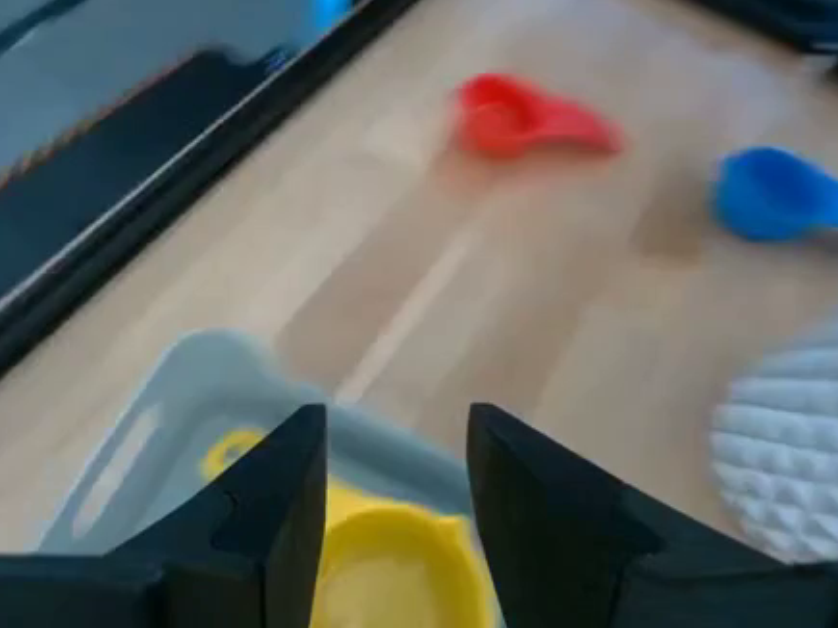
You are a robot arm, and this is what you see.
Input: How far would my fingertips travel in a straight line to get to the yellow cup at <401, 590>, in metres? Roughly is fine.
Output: 0.19m away.
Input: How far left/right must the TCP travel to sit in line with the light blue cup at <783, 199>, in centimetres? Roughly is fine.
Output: Probably 30cm right.
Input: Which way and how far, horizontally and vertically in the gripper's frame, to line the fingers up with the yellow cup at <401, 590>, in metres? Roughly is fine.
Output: It's 0.02m right and 0.15m down in the gripper's frame.
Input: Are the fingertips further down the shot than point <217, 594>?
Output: No.
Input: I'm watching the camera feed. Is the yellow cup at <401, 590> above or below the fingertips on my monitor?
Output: In the picture, the yellow cup at <401, 590> is below the fingertips.
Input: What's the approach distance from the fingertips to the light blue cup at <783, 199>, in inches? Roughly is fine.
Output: Around 13in to go.
